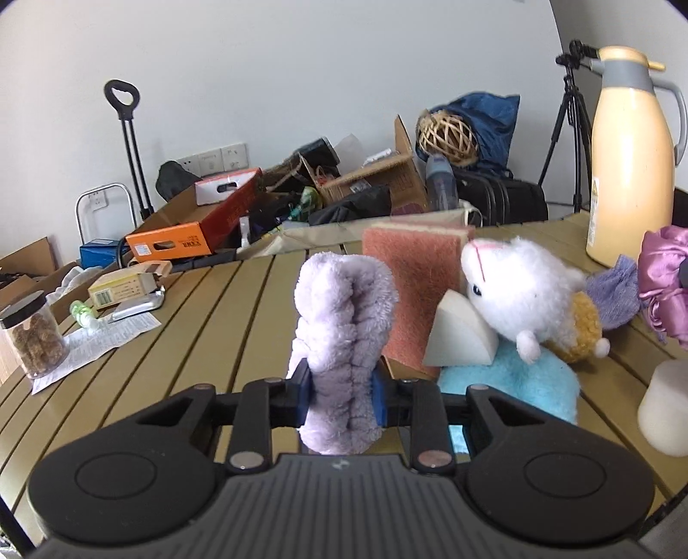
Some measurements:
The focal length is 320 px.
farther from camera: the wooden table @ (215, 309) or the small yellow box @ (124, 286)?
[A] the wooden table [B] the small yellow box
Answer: [B] the small yellow box
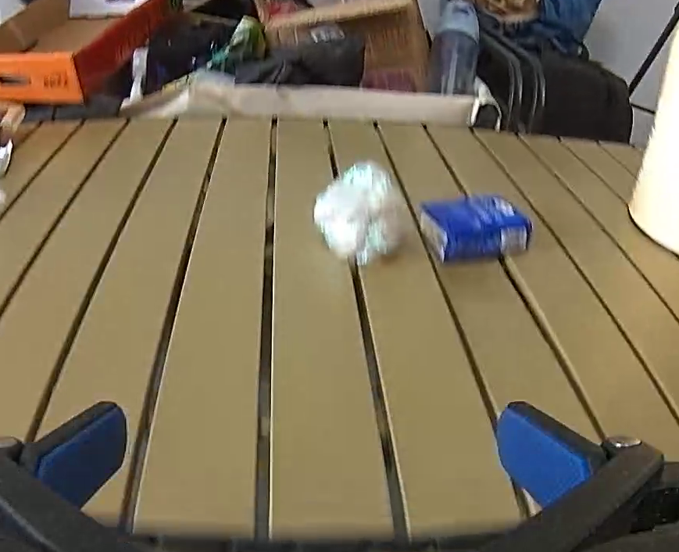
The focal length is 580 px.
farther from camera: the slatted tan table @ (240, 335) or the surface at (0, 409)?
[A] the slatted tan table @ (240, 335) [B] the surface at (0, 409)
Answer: [A] the slatted tan table @ (240, 335)
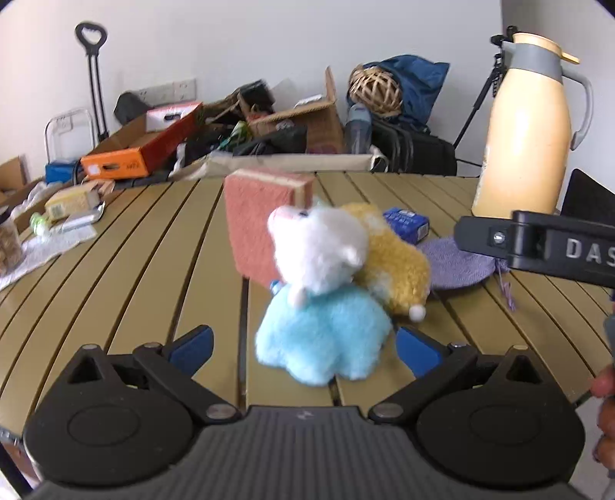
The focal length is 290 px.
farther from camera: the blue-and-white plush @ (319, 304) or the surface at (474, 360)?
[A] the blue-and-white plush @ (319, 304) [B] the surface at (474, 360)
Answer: [A] the blue-and-white plush @ (319, 304)
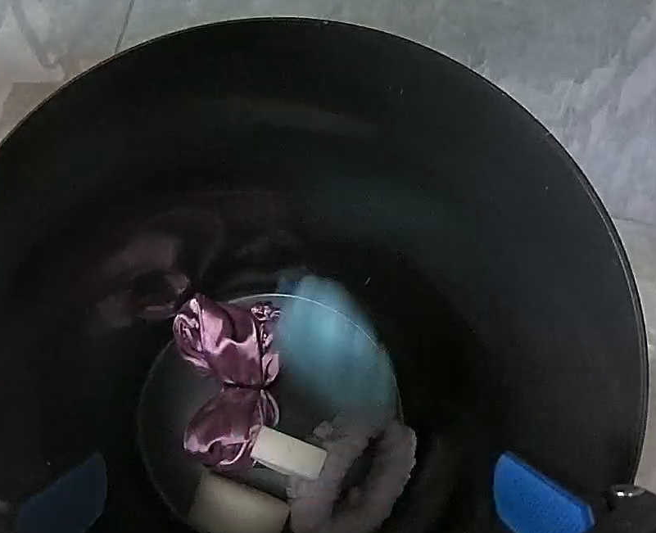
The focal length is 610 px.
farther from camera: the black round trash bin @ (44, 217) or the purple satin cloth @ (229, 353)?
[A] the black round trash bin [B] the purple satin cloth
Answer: [B] the purple satin cloth
